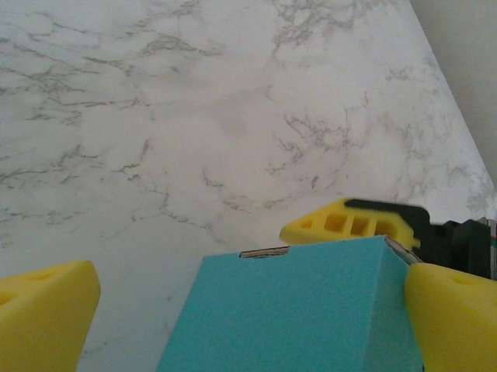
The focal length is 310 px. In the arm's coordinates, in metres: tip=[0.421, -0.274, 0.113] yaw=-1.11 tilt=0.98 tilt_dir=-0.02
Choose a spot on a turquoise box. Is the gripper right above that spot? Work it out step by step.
Turquoise box: pixel (295, 310)
Where the gripper would land: (151, 279)
Gap right in the image: about 0.022 m
Gap up in the image: about -0.010 m
Image right, in the arm's axes = (cos(yaw), sin(yaw)) = (cos(-1.11), sin(-1.11)) = (0.445, -0.896)
Image up, in the arm's axes = (-sin(yaw), cos(yaw)) = (0.896, 0.445)
Move = gap right * image right + gap up * image up = 0.022 * (0.445, -0.896) + (-0.010) * (0.896, 0.445) = (0.001, -0.024) m
New position = tip + move = (0.421, -0.274) + (0.001, -0.024) = (0.422, -0.298) m
Distance to move = sqrt(0.001^2 + (-0.024)^2) = 0.024 m
Lined up (within 0.02 m)? 0.024 >= 0.02, so no
